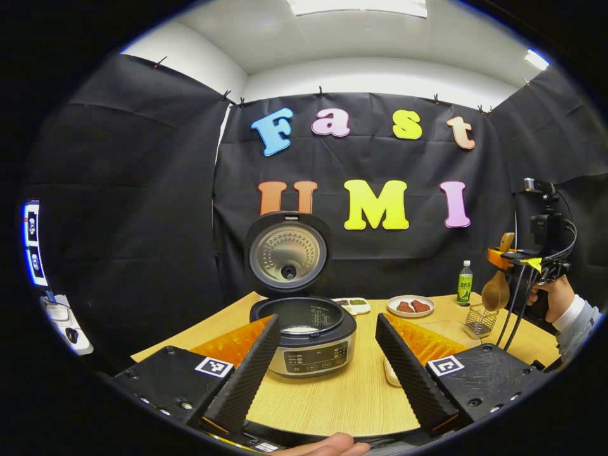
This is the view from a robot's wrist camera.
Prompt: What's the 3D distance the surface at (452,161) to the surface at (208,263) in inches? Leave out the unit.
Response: 61.0

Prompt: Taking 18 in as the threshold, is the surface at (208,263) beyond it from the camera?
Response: Yes

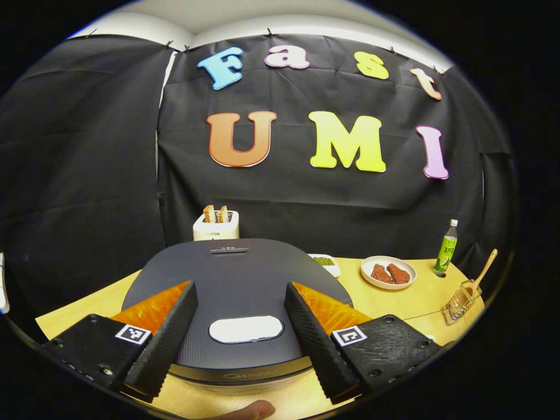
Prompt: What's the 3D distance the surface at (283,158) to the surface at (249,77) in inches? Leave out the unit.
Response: 20.3

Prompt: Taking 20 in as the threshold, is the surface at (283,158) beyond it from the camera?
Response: Yes

